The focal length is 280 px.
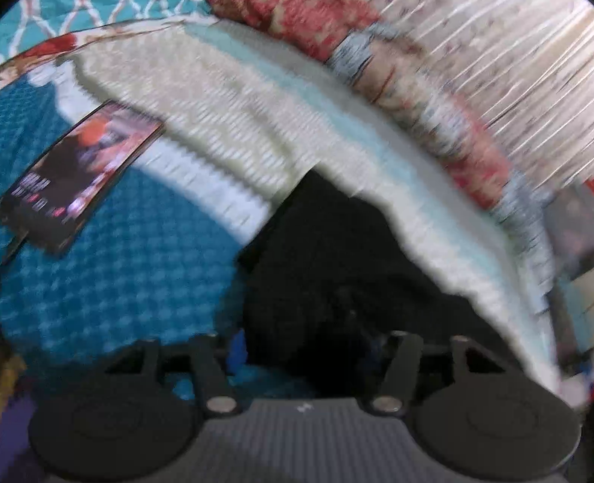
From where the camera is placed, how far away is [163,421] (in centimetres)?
5.0

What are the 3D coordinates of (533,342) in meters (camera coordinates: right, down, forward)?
(0.630, 0.261, 0.509)

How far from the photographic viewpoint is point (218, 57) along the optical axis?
0.354 meters

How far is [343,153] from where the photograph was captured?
1.225ft

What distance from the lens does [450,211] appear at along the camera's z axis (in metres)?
0.541

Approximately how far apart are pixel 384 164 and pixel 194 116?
1.057 ft

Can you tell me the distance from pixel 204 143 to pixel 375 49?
616mm

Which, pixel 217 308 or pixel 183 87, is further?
pixel 183 87

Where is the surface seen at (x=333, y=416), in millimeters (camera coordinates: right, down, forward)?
(8, 40, 56)

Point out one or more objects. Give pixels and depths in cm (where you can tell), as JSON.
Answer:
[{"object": "pants", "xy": [327, 268]}, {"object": "phone", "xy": [78, 177], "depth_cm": 14.5}]

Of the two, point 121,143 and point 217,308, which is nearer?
point 217,308

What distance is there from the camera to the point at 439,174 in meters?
0.643

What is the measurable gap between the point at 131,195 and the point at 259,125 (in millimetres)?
167

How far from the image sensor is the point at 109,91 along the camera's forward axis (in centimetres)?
20.1

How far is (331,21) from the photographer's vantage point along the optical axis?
0.520m

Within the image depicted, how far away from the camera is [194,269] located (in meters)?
0.157

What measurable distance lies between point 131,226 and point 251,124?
179mm

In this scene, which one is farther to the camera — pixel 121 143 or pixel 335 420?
pixel 121 143
